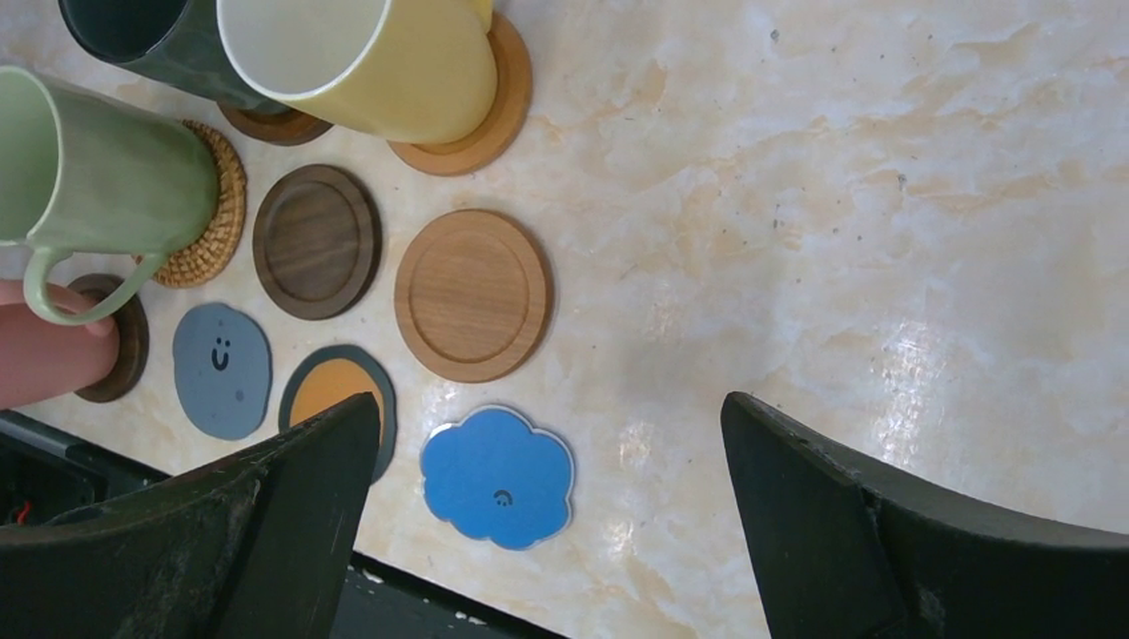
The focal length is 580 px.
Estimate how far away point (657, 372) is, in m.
0.274
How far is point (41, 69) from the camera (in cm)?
41.5
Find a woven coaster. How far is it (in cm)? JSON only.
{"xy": [197, 262], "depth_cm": 36.2}
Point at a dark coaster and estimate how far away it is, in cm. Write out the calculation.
Location: (316, 252)
Edge pixels: (317, 165), (317, 318)
Apparent size = 318 - 165 = 153 px
True size: about 8.8 cm
Distance = focal length * true size / apparent size = 580 * 8.8 / 153 = 33.4 cm
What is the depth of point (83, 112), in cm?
27.9
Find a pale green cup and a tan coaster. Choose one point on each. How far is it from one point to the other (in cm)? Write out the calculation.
Pale green cup: at (107, 169), depth: about 28.7 cm
Tan coaster: at (471, 276), depth: about 29.9 cm
Offset across the image: about 19.0 cm
Depth offset = 29.9 - 28.7 = 1.2 cm
Straight-line distance = sqrt(offset across the image^2 + depth offset^2) = sqrt(19.0^2 + 1.2^2) = 19.0 cm
